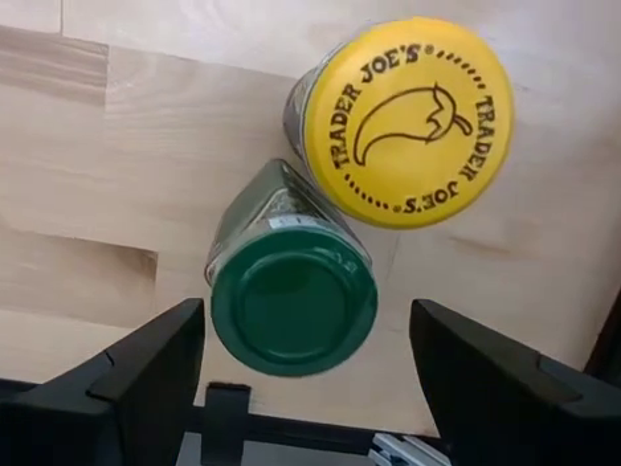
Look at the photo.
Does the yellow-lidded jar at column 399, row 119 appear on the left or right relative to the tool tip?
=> right
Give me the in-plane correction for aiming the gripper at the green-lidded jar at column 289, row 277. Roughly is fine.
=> 0 centimetres to the left, 1 centimetre up
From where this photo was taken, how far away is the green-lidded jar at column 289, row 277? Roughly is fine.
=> 11 centimetres
